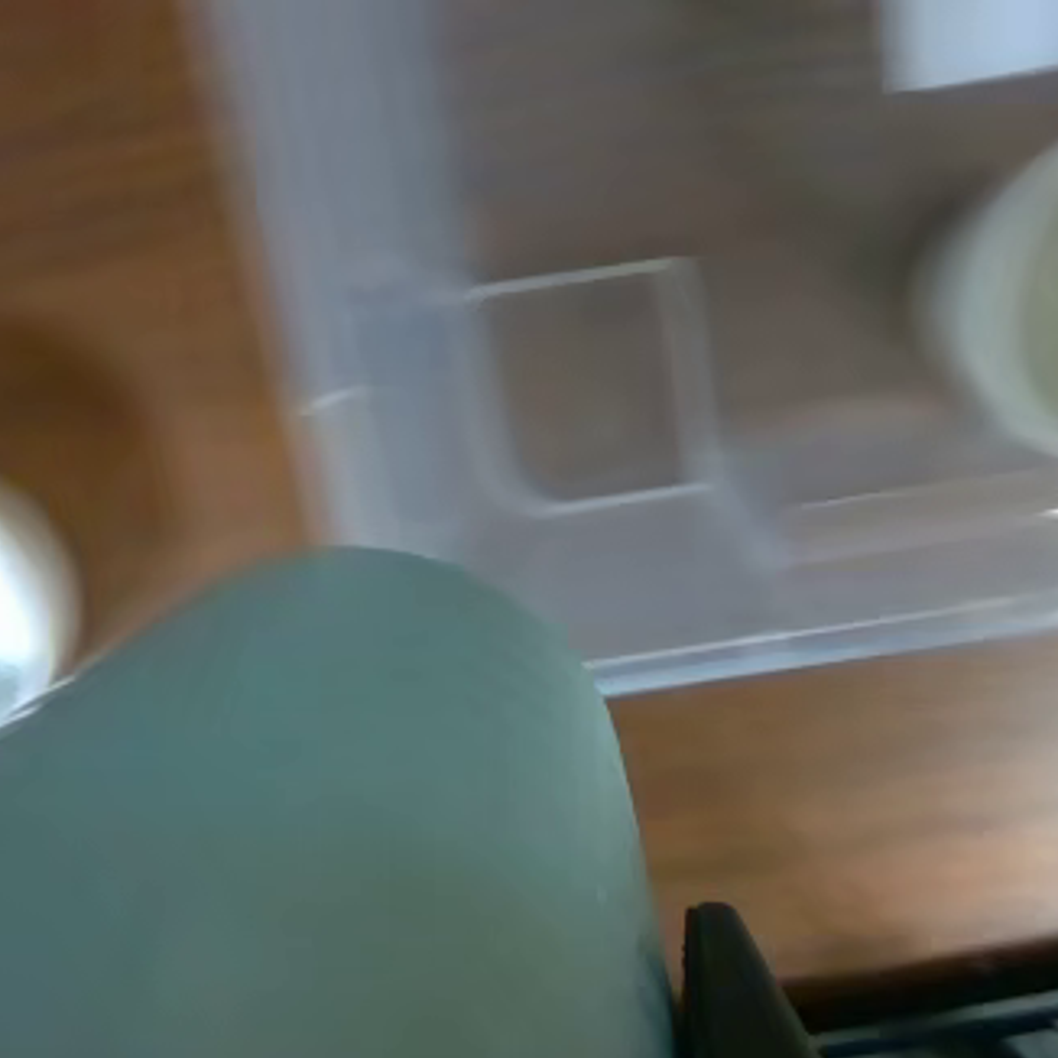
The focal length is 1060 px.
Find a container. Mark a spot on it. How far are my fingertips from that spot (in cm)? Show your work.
Where the fingertips would meet: at (662, 960), depth ≈ 9.5 cm
Container: at (602, 199), depth ≈ 33.4 cm
Forward = object depth - fingertip depth = 33.4 - 9.5 = 23.9 cm
Right of the fingertips ≈ -2.2 cm
Down from the fingertips ≈ -15.7 cm
Distance = √(forward² + right² + down²) = √(23.9² + (-2.2)² + (-15.7)²) = 28.7 cm
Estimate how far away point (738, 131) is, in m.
0.330
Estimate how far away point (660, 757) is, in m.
0.389
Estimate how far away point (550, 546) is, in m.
0.364
